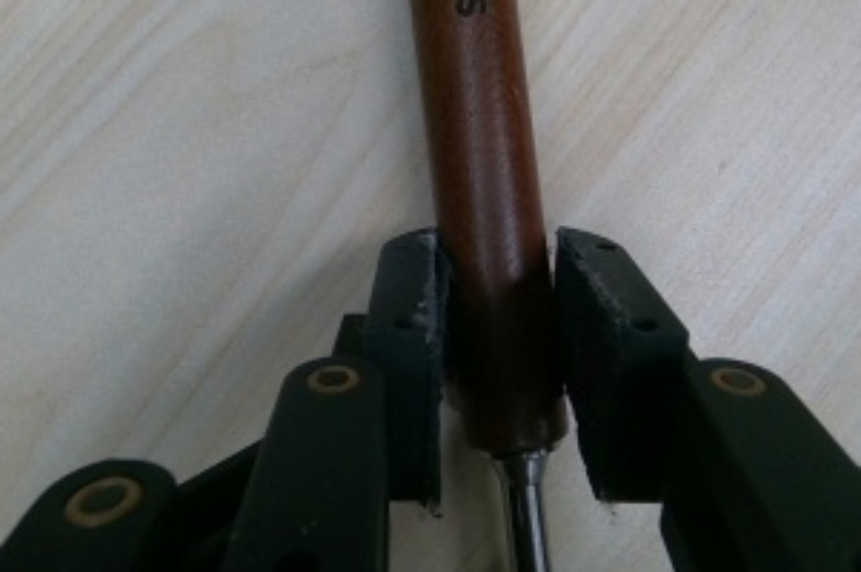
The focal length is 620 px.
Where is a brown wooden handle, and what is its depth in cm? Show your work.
Location: (481, 115)
Edges: (434, 180), (536, 168)
Span in pixels = √((536 - 434)² + (180 - 168)²) = 103 px
Actual span ≈ 1.5 cm
Depth = focal length × actual span / span in pixels = 620 × 1.5 / 103 = 9.0 cm
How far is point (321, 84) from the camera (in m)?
0.113
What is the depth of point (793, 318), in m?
0.117
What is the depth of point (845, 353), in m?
0.117
